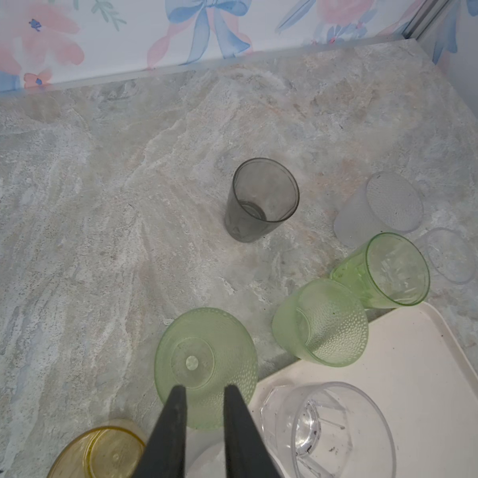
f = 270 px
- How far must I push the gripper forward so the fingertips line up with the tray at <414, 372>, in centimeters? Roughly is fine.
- 16cm
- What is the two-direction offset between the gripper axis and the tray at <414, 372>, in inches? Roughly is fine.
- Right 10in, down 7in
